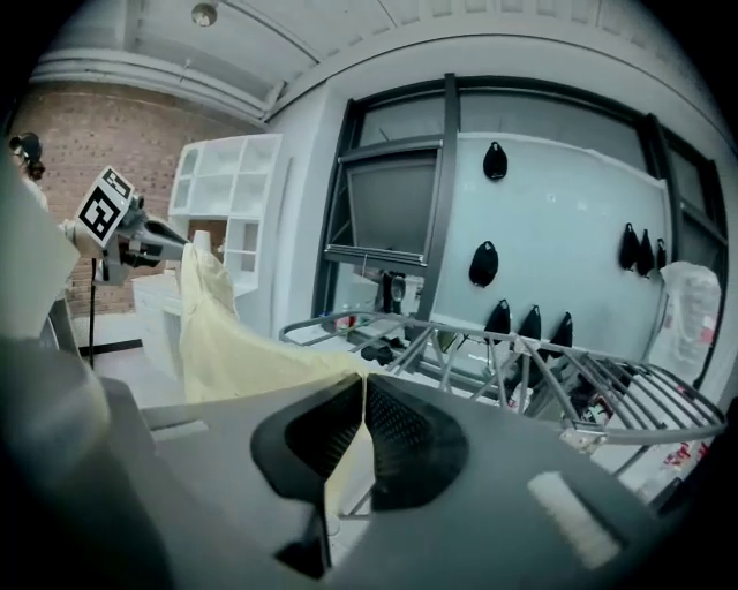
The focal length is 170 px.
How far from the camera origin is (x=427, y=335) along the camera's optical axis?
40.08 inches

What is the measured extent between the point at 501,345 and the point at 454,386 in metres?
0.393

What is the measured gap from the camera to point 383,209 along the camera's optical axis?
1.326 meters

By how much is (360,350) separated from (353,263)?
0.649 m

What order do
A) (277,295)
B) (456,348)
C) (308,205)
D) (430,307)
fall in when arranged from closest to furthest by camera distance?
(430,307) → (456,348) → (308,205) → (277,295)

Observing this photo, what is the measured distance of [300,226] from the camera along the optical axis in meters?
1.196

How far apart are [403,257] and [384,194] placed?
1.965ft

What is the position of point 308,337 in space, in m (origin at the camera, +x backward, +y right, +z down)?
(-1.354, -0.468, 0.379)

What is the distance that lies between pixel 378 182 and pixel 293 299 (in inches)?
44.79

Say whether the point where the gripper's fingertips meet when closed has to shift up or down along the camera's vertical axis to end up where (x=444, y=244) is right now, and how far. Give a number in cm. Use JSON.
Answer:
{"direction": "up", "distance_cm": 30.3}

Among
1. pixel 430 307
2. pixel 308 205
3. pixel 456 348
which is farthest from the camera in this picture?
pixel 308 205

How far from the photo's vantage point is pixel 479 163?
81.5cm

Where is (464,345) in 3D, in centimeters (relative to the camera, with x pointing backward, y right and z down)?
(-109.3, 67.8, 38.1)

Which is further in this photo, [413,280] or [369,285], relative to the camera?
[369,285]

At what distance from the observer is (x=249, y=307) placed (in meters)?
1.049

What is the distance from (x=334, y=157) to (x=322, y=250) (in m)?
0.807

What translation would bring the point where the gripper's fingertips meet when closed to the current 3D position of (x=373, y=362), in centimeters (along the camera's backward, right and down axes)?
(-103.8, 5.3, 44.0)

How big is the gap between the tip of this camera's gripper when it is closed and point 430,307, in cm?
93.5

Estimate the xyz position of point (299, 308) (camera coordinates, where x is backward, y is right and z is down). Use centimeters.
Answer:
(-137.1, -54.7, 14.6)

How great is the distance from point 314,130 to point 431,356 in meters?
1.893

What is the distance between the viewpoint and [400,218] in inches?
49.97

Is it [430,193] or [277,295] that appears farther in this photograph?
[277,295]

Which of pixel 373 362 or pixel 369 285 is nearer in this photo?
pixel 373 362

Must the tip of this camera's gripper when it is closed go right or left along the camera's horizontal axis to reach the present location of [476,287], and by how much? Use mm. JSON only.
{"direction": "right", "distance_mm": 641}

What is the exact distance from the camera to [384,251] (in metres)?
1.123

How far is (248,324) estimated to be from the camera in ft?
3.435

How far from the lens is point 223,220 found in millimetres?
1239
